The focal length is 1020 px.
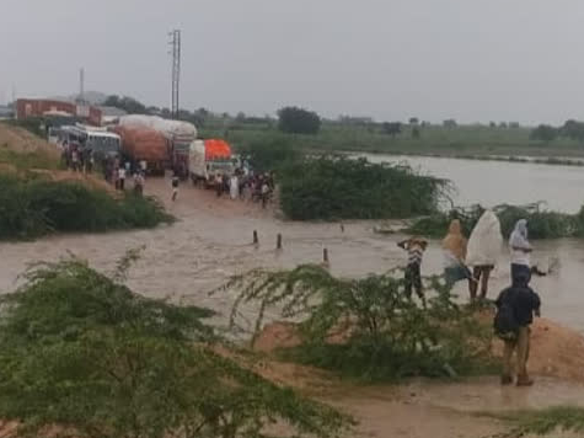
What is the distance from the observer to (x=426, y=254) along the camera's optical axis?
29.4 m

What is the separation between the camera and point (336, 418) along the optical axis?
6.46 metres

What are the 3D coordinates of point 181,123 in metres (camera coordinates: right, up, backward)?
(-5.37, 4.62, -49.44)

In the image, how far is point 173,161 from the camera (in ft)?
158

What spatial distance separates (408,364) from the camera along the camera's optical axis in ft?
40.2

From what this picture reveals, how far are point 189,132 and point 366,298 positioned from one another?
36.9 m

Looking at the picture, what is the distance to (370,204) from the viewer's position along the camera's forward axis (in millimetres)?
40926

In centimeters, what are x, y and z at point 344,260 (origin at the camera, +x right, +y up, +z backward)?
(148, -115, -2838)

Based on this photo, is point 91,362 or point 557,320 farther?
point 557,320

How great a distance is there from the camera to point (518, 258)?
12.7 m

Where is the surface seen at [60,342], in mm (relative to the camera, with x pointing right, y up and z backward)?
(-1484, -794, -6521)

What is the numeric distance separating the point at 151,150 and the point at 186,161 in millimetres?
1928

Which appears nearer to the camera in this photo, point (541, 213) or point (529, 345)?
point (529, 345)

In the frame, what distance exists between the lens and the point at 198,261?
1062 inches

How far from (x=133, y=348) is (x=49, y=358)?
20.7 inches

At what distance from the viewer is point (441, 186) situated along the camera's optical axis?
145 ft

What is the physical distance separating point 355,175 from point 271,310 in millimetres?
23195

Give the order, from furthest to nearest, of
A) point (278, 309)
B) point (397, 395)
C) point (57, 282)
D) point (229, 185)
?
1. point (229, 185)
2. point (278, 309)
3. point (397, 395)
4. point (57, 282)

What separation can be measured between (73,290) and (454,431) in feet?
13.5

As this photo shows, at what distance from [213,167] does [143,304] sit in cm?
3467

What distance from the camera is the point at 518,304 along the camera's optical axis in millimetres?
10959

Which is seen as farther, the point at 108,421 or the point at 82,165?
the point at 82,165

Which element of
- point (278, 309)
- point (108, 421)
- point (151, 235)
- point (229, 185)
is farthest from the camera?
point (229, 185)
